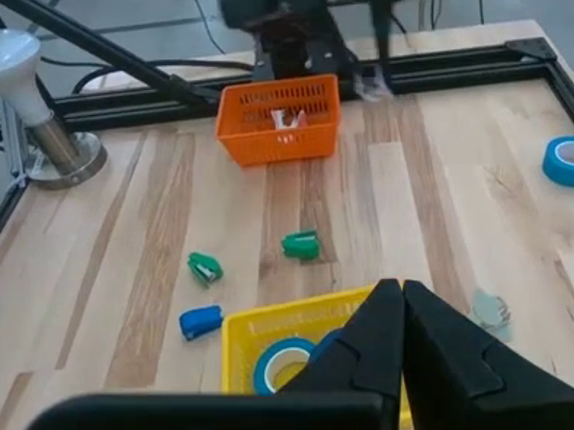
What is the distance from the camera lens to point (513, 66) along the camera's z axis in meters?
0.644

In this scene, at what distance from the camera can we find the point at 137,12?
10.471 ft

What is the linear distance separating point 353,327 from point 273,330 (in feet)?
1.129

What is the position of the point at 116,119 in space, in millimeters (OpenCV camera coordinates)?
(-243, -138, 728)

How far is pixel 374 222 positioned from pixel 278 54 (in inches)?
11.29

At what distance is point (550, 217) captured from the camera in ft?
1.547

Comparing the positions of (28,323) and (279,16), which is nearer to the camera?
(279,16)

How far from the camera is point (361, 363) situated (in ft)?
0.215

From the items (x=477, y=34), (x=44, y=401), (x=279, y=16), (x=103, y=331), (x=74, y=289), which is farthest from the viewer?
(x=477, y=34)

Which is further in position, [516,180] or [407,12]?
[407,12]

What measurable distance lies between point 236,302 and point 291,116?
0.295m

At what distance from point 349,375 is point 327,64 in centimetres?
66.1

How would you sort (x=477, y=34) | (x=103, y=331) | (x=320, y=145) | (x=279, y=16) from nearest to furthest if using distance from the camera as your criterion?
(x=279, y=16)
(x=103, y=331)
(x=320, y=145)
(x=477, y=34)

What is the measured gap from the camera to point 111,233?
584 mm

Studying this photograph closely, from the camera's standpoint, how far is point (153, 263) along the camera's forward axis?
1.768 ft

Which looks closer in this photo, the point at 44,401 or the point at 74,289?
the point at 44,401

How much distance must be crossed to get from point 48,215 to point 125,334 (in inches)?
9.00

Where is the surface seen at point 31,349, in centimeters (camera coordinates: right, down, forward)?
(-24.3, 13.0, 49.2)

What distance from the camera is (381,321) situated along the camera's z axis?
80 millimetres

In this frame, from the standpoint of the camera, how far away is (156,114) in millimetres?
719

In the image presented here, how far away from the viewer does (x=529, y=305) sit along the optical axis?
0.409 m

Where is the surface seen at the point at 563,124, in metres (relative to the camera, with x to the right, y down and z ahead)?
(0.357, -0.118, 0.566)
